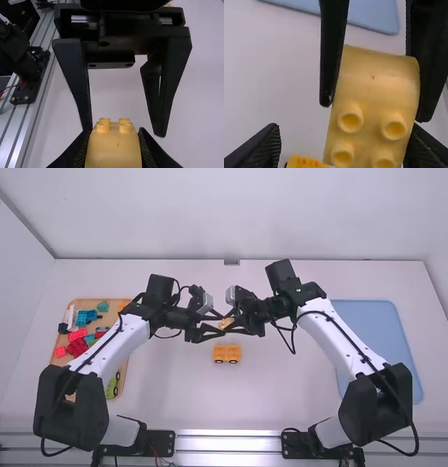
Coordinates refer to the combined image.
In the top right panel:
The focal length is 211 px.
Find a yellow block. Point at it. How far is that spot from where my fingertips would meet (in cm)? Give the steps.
Where the fingertips would meet: pixel (341, 133), depth ≈ 9.5 cm
Yellow block: pixel (376, 103), depth ≈ 7.7 cm
Forward = object depth - fingertip depth = 7.7 - 9.5 = -1.8 cm
Right of the fingertips ≈ 1.3 cm
Down from the fingertips ≈ -1.7 cm
Distance = sqrt(forward^2 + right^2 + down^2) = sqrt((-1.8)^2 + 1.3^2 + (-1.7)^2) = 2.8 cm
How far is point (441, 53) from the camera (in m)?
0.072
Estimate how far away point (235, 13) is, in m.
0.452
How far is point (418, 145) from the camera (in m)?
0.074
